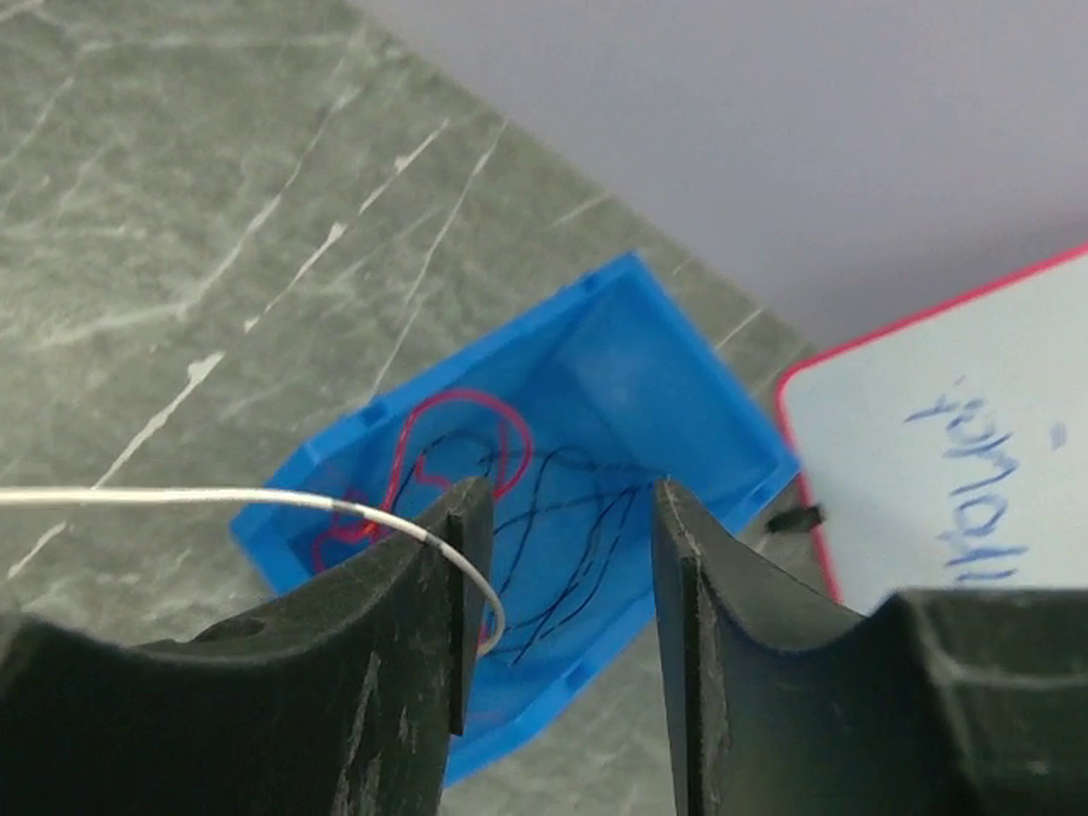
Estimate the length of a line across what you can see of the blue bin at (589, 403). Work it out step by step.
True size ≈ 15.2 cm
Opposite edges: (459, 352), (632, 639)
Size in pixels = √((632 - 459)² + (639 - 352)²) = 335 px
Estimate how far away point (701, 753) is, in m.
0.078
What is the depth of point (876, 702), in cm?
3.8
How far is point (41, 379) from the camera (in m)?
0.369
